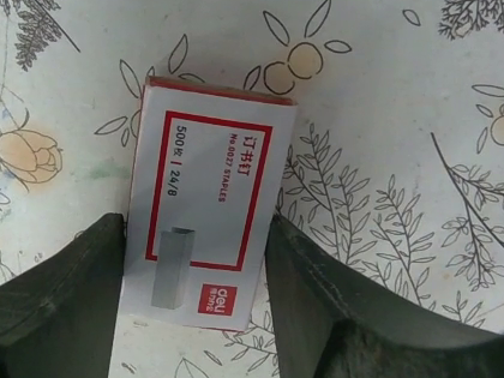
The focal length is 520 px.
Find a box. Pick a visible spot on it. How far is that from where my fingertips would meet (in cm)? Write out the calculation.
Where the fingertips would meet: at (194, 224), depth ≈ 14.9 cm
Box: at (215, 130), depth ≈ 13.0 cm
Forward = object depth - fingertip depth = 13.0 - 14.9 = -1.9 cm
Right of the fingertips ≈ 0.5 cm
Down from the fingertips ≈ -2.6 cm
Distance = √(forward² + right² + down²) = √((-1.9)² + 0.5² + (-2.6)²) = 3.3 cm
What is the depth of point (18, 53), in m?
0.14
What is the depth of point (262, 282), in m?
0.16
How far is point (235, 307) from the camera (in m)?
0.15
